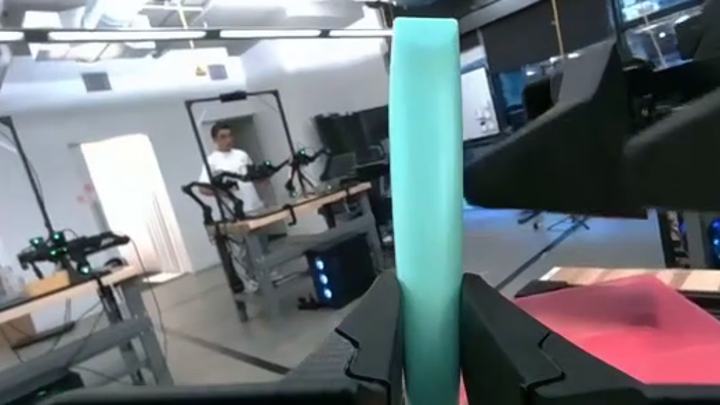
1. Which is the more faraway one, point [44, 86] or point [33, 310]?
Point [44, 86]
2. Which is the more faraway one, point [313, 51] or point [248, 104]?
Point [313, 51]
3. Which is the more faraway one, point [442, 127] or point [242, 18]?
Point [242, 18]
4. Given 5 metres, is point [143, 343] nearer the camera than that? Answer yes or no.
Yes
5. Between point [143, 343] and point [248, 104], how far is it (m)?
Approximately 2.49 metres
